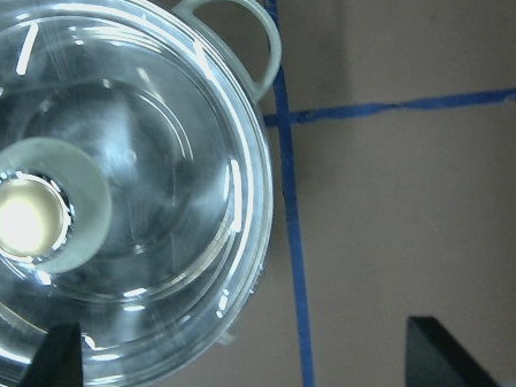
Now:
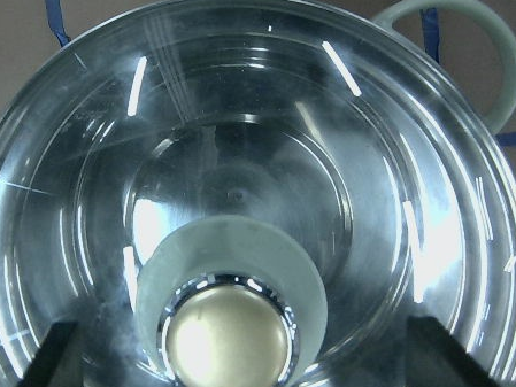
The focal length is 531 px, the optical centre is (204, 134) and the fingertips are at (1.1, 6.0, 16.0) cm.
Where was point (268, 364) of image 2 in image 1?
[51, 234]
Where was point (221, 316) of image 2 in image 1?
[23, 198]
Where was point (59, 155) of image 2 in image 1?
out of view
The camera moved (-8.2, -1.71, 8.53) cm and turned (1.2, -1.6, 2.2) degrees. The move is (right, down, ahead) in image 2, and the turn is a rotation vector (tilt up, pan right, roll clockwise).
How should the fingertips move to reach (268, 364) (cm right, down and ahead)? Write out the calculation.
In image 1: (51, 234)
Lens distortion: small
Without the rotation = (51, 234) rotated by (-1.2, 1.6, -2.2) degrees = (70, 250)
Shift in x = 70 - 268 = -198 px
Pixels from centre = 70 - 204 = -134 px
Depth = (focal length · move right - pixels from centre · move ahead) / shift = (531 · (-8.2) - (-134) · 8.53) / (-198) = (-4354.2 - (-1143.02)) / (-198) = -3211.18 / (-198) = 16.2 cm
Right of the camera = (x - centre x) · depth / focal length = (268 - 204) · 16.2 / 531 = 2.0 cm
Down from the camera = (y - centre y) · depth / focal length = (364 - 134) · 16.2 / 531 = 7.0 cm
Offset = (right, down, depth) - fingertips = (2.0, 7.0, 16.2) - (1.1, 6.0, 16.0) = (0.9, 1.0, 0.2) cm
Between the fingers? maybe
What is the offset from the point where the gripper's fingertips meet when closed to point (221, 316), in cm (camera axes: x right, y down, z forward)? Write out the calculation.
In image 1: (23, 198)
Lens distortion: small
Without the rotation = (23, 198) rotated by (-1.2, 1.6, -2.2) degrees = (42, 215)
Shift in x = 42 - 221 = -179 px
Pixels from centre = 42 - 204 = -162 px
Depth = (focal length · move right - pixels from centre · move ahead) / shift = (531 · (-8.2) - (-162) · 8.53) / (-179) = (-4354.2 - (-1381.86)) / (-179) = -2972.34 / (-179) = 16.6 cm
Right of the camera = (x - centre x) · depth / focal length = (221 - 204) · 16.6 / 531 = 0.5 cm
Down from the camera = (y - centre y) · depth / focal length = (316 - 134) · 16.6 / 531 = 5.7 cm
Offset = (right, down, depth) - fingertips = (0.5, 5.7, 16.6) - (1.1, 6.0, 16.0) = (-0.6, -0.3, 0.6) cm
Between the fingers? maybe
